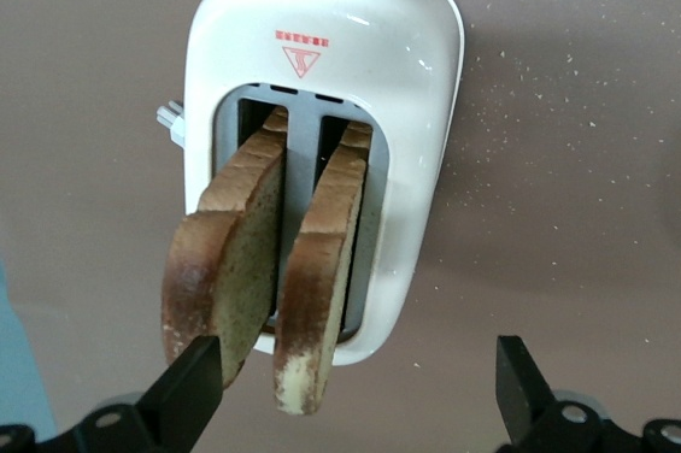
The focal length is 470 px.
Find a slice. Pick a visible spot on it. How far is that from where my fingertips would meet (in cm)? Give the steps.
Where the fingertips would meet: pixel (360, 345), depth ≈ 16.4 cm
Slice: pixel (311, 301), depth ≈ 16.9 cm
Ahead = object depth − fingertip depth = 16.9 − 16.4 = 0.5 cm
Right of the fingertips ≈ -1.8 cm
Down from the fingertips ≈ -1.4 cm
Total distance = √(ahead² + right² + down²) = √(0.5² + (-1.8)² + (-1.4)²) = 2.3 cm
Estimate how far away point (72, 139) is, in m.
0.441
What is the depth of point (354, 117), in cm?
21.8
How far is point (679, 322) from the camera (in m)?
0.412
